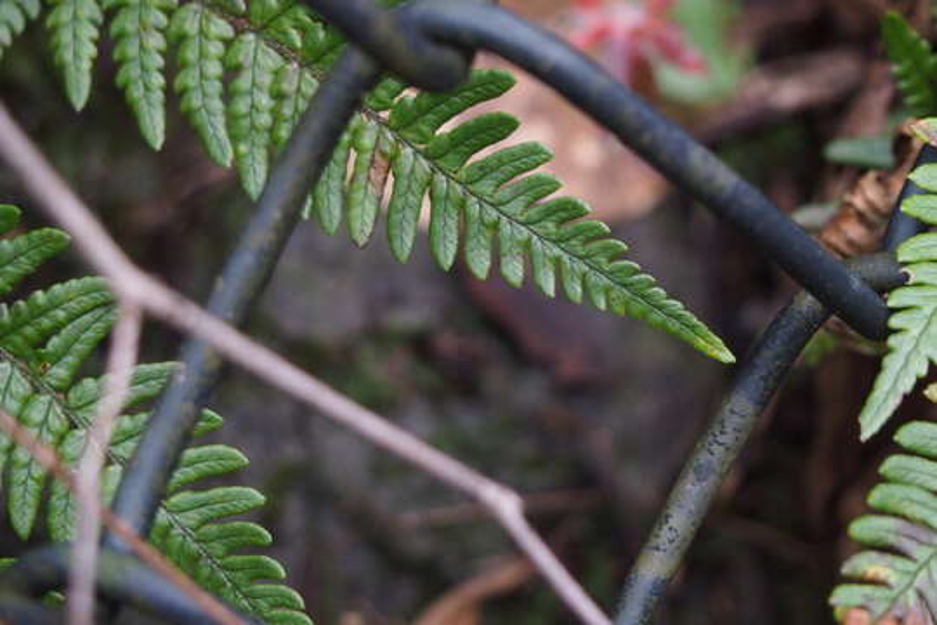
Q1. Which is closer to the camera if you compare pixel (x=148, y=54) and pixel (x=799, y=259)?
A1. Closer: pixel (x=799, y=259)

Q2. What's the depth to the green fern leaf at (x=491, y=205)?
A2. It's 14 centimetres away.

Q3. So how far is pixel (x=148, y=54) from the green fern leaf at (x=491, y=205)?
A3. About 4 centimetres apart.

Q4. how far is pixel (x=799, y=259) from pixel (x=368, y=14) in real life
A4. I'd say 4 centimetres.

Q5. In terms of depth, which comes first from the camera: pixel (x=368, y=14) or pixel (x=247, y=44)?
A5. It looks like pixel (x=368, y=14) is nearer.

